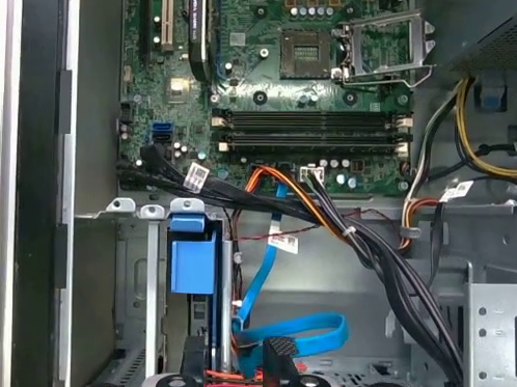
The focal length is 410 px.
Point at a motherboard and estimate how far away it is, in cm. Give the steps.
Pixel: (270, 52)
Edge pixels: (123, 60), (412, 71)
Size in pixels = sqrt((412 - 123)^2 + (71 - 60)^2) = 289 px
Physical size ≈ 23.8 cm
Depth = focal length * physical size / size in pixels = 410 * 23.8 / 289 = 33.8 cm
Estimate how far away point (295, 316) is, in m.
0.36
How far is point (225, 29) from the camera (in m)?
0.35
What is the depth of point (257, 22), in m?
0.35
